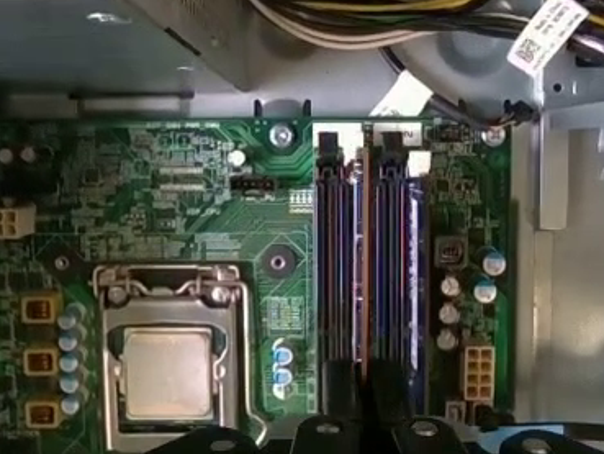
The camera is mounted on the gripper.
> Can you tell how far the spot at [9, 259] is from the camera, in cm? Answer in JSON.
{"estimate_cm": 22.6}
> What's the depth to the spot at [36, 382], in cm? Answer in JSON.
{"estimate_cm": 23.1}
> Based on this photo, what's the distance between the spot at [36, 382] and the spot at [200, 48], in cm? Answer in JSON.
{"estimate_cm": 15.1}
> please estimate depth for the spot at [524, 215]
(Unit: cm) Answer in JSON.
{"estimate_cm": 23.1}
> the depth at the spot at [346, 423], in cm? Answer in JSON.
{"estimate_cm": 12.3}
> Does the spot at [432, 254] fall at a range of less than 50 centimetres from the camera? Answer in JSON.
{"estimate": true}
